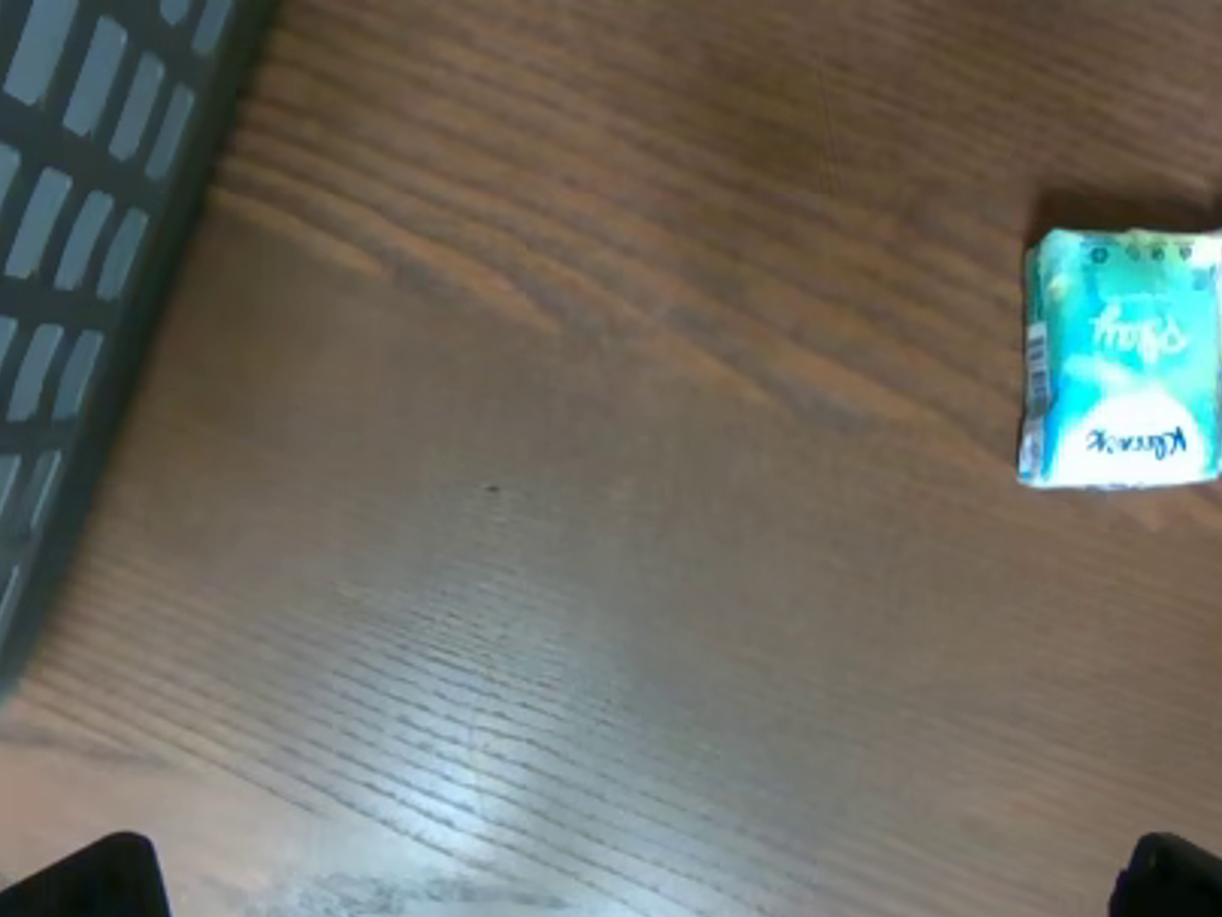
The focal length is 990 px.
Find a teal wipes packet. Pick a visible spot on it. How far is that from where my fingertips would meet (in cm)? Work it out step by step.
Where the fingertips would meet: pixel (622, 895), depth ≈ 9.5 cm
Teal wipes packet: pixel (1123, 289), depth ≈ 28.2 cm
Forward = object depth − fingertip depth = 28.2 − 9.5 = 18.7 cm
Right of the fingertips ≈ 14.3 cm
Down from the fingertips ≈ -10.8 cm
Total distance = √(forward² + right² + down²) = √(18.7² + 14.3² + (-10.8)²) = 25.9 cm
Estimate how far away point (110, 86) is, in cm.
23.0
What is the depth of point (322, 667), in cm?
33.3
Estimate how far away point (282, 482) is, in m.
0.328
